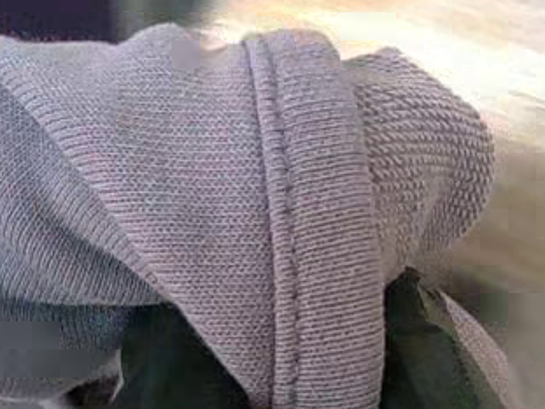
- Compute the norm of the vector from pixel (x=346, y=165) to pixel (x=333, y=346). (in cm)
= 1.7
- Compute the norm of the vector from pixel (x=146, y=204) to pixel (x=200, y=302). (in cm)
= 1.1
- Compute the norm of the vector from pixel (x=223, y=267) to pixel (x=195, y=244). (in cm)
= 0.3
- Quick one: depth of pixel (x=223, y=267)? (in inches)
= 2.6
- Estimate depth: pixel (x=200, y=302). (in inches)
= 2.6
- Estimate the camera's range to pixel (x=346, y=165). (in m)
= 0.066
